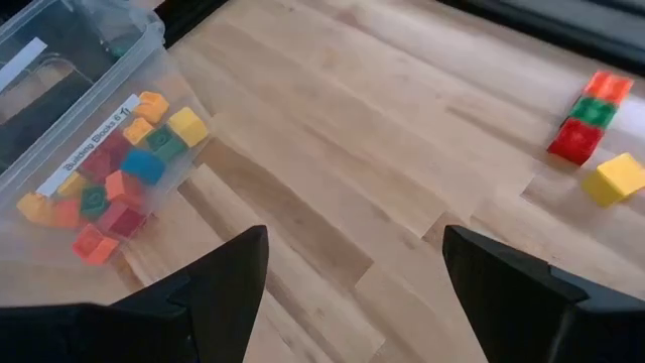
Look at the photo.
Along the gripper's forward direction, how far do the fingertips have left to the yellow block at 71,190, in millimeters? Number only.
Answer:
162
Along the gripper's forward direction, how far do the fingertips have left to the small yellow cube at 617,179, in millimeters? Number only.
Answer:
153
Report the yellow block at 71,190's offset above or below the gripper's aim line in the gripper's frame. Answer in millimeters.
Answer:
49 down
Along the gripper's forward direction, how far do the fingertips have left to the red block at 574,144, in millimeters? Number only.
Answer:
193
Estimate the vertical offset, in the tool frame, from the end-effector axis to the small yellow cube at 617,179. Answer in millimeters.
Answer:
36 down
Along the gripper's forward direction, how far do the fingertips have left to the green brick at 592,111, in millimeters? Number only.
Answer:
213
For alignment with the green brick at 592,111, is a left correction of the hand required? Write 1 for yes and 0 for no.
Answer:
0
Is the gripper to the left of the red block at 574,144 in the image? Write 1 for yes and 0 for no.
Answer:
1
